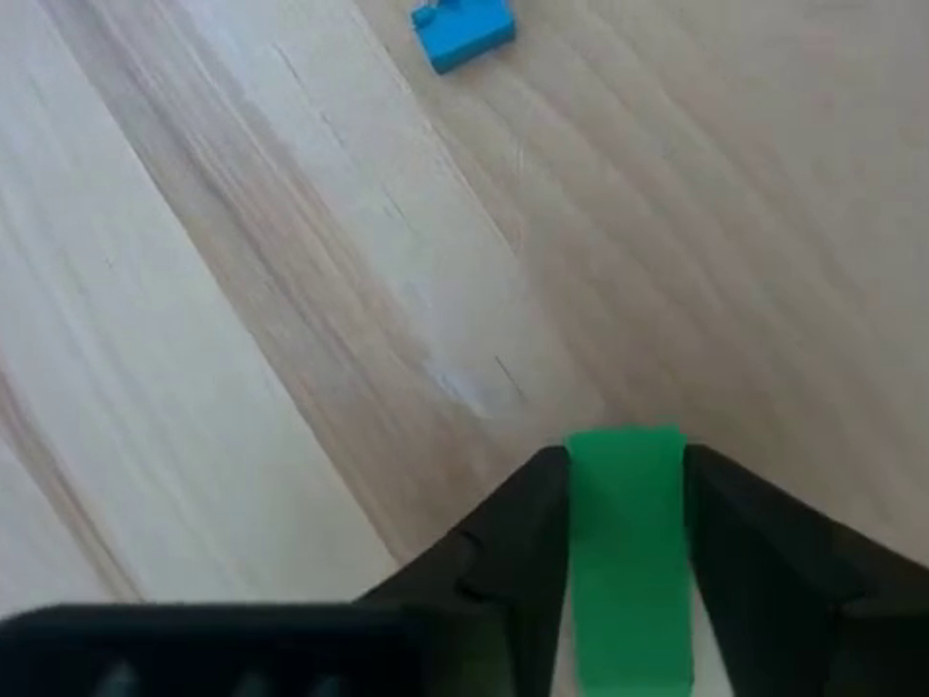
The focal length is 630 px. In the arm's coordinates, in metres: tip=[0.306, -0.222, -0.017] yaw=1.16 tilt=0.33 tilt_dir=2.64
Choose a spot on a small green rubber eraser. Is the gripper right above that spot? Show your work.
Small green rubber eraser: at (626, 562)
Where the gripper would land: (618, 464)
Offset right in the picture: about -0.002 m
Offset up in the picture: about -0.012 m
Picture right, in the arm's axes = (cos(yaw), sin(yaw)) = (cos(1.16), sin(1.16)) = (0.399, 0.917)
Picture up, in the arm's axes = (-sin(yaw), cos(yaw)) = (-0.917, 0.399)
Move = offset right * picture right + offset up * picture up = -0.002 * (0.399, 0.917) + (-0.012) * (-0.917, 0.399) = (0.010, -0.007) m
Goal = tip + move = (0.306, -0.222) + (0.010, -0.007) = (0.316, -0.229) m
Distance to move = sqrt(0.010^2 + (-0.007)^2) = 0.012 m
Lined up (within 0.02 m)? 0.012 < 0.02, so yes
